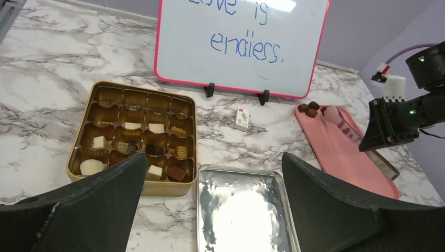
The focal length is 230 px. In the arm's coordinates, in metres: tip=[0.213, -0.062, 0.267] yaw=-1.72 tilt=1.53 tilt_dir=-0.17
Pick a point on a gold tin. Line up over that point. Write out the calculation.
Gold tin: at (158, 188)
Going straight down, the gripper lands at: (159, 239)
Offset right in the image ≈ -0.017 m
Offset up in the image ≈ 0.065 m
Image right, in the arm's axes = (cos(yaw), sin(yaw)) = (cos(-1.72), sin(-1.72)) = (-0.149, -0.989)
Image up, in the arm's axes = (-sin(yaw), cos(yaw)) = (0.989, -0.149)
Move = offset right × image right + offset up × image up = -0.017 × (-0.149, -0.989) + 0.065 × (0.989, -0.149) = (0.067, 0.007) m
Target = tip + move = (0.213, -0.062) + (0.067, 0.007) = (0.280, -0.055) m
Distance to move = √(0.067² + 0.007²) = 0.067 m
Lined up before moving (within 0.02 m)? 0.067 ≥ 0.02, so no
